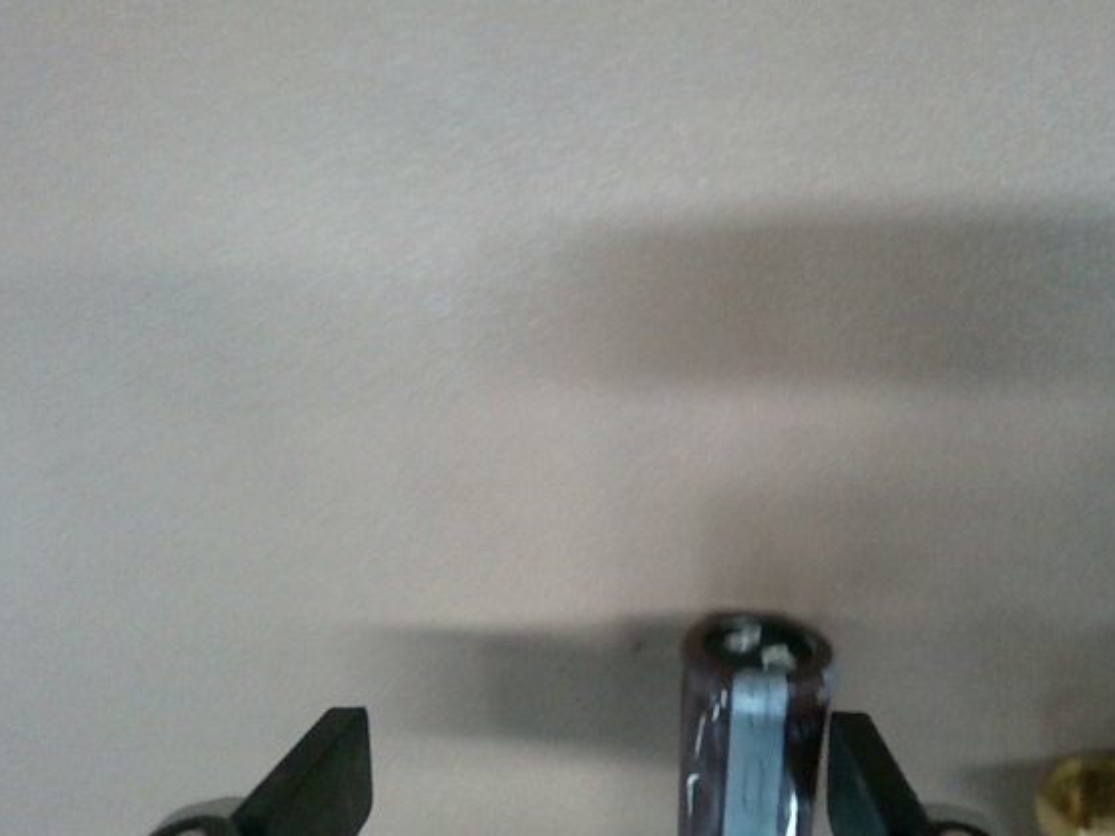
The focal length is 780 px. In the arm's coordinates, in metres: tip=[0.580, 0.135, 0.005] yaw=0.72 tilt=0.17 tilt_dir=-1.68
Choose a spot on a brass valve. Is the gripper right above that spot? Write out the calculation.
Brass valve: pixel (1103, 802)
Going straight down, the gripper lands at: (607, 726)
Offset right in the picture ≈ 0.100 m
Offset up in the picture ≈ -0.003 m
Picture right, in the arm's axes = (cos(yaw), sin(yaw)) = (cos(0.72), sin(0.72)) = (0.752, 0.659)
Picture up, in the arm's axes = (-sin(yaw), cos(yaw)) = (-0.659, 0.752)
Move = offset right × picture right + offset up × picture up = 0.100 × (0.752, 0.659) + (-0.003) × (-0.659, 0.752) = (0.077, 0.064) m
Target = tip + move = (0.580, 0.135) + (0.077, 0.064) = (0.657, 0.199) m
Distance to move = √(0.077² + 0.064²) = 0.100 m
Lined up (within 0.02 m)? 0.100 ≥ 0.02, so no
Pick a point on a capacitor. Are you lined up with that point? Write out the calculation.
Capacitor: pixel (758, 670)
Going straight down, the gripper lands at: (607, 726)
Offset right in the picture ≈ 0.033 m
Offset up in the picture ≈ 0.030 m
Picture right, in the arm's axes = (cos(yaw), sin(yaw)) = (cos(0.72), sin(0.72)) = (0.752, 0.659)
Picture up, in the arm's axes = (-sin(yaw), cos(yaw)) = (-0.659, 0.752)
Move = offset right × picture right + offset up × picture up = 0.033 × (0.752, 0.659) + 0.030 × (-0.659, 0.752) = (0.005, 0.044) m
Target = tip + move = (0.580, 0.135) + (0.005, 0.044) = (0.585, 0.179) m
Distance to move = √(0.005² + 0.044²) = 0.044 m
Lined up (within 0.02 m)? 0.044 ≥ 0.02, so no
